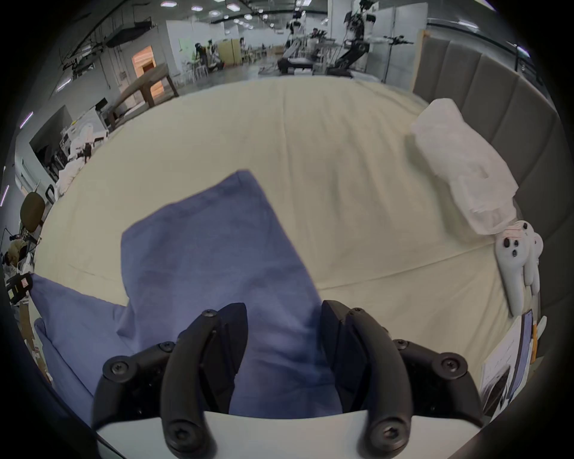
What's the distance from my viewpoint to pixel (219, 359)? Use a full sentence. Along the camera's viewing axis, pixel (219, 359) is 65 mm out.
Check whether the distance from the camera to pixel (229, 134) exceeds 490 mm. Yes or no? no
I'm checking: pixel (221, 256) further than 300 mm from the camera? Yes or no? no
